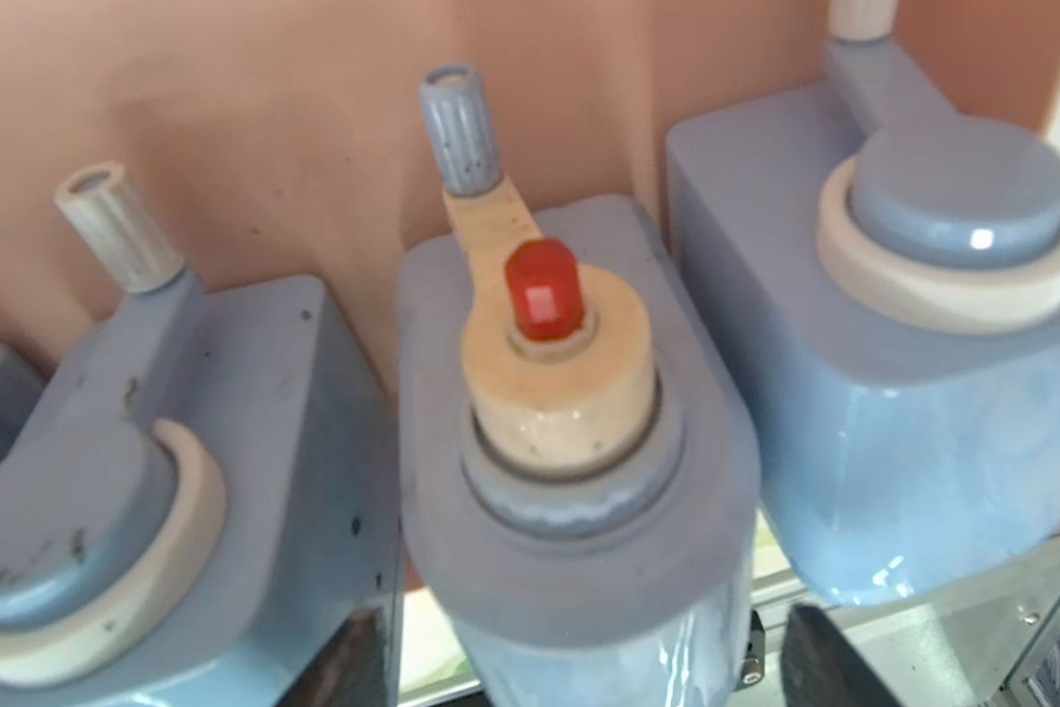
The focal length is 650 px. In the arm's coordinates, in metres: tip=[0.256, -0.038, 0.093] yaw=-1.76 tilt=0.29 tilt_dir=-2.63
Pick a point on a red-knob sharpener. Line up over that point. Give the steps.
Red-knob sharpener: pixel (578, 444)
Where the gripper would land: (527, 265)
Error right in the picture ~ 0.000 m
Error up in the picture ~ 0.034 m, after correcting for the viewing angle (in raw pixels, the point is below the landing spot)
Picture right, in the arm's axes = (cos(yaw), sin(yaw)) = (cos(-1.76), sin(-1.76)) = (-0.188, -0.982)
Picture up, in the arm's axes = (-sin(yaw), cos(yaw)) = (0.982, -0.188)
Move = error right * picture right + error up * picture up = 0.000 * (-0.188, -0.982) + 0.034 * (0.982, -0.188) = (0.033, -0.006) m
Target = tip + move = (0.256, -0.038) + (0.033, -0.006) = (0.289, -0.044) m
Length of the move = sqrt(0.033**2 + (-0.006)**2) = 0.034 m
Lined up already (within 0.02 m)? 0.034 >= 0.02, so no
